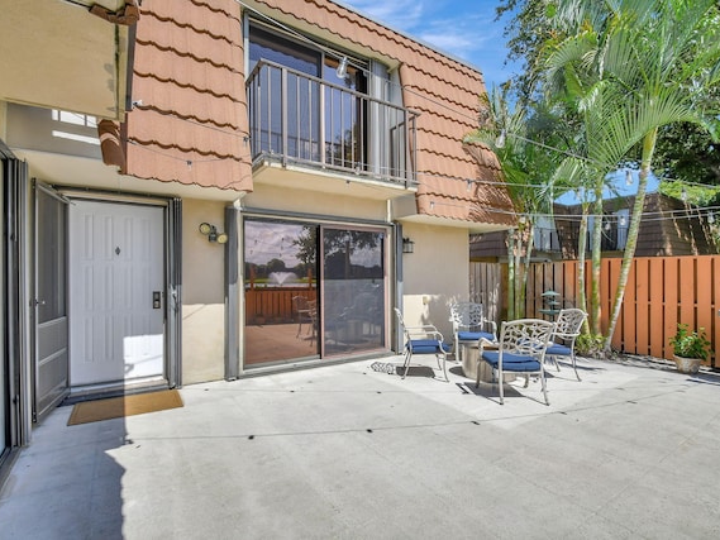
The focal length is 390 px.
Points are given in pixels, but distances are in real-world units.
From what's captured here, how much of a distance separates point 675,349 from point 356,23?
23.4ft

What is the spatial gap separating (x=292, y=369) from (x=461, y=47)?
704 centimetres

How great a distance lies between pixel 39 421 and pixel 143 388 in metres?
1.07

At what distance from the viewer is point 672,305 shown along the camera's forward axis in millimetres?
6541

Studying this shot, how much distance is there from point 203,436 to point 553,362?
5427 mm

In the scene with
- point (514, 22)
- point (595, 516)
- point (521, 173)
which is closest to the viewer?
point (595, 516)

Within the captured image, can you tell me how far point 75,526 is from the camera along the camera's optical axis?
2.22 m

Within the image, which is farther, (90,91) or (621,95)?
(621,95)

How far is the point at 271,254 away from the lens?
5.62 m

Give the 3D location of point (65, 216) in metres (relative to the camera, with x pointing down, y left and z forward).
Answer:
(-0.61, 3.37, 4.38)

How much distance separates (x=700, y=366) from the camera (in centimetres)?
611

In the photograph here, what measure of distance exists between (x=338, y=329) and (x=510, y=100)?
5349 millimetres

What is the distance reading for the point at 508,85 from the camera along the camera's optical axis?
294 inches

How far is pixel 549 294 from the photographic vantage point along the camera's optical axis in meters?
7.49

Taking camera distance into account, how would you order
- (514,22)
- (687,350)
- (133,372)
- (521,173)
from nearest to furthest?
(133,372) → (687,350) → (521,173) → (514,22)

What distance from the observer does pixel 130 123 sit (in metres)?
4.01

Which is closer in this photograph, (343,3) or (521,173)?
(343,3)

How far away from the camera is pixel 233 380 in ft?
17.0

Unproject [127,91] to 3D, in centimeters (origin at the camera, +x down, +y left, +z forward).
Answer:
(-125, 163, 270)

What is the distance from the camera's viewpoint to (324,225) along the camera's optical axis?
606cm

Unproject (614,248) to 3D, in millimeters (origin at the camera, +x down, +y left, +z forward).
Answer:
(-771, -9130, 14079)

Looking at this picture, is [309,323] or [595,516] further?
[309,323]

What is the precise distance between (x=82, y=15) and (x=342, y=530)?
3067mm
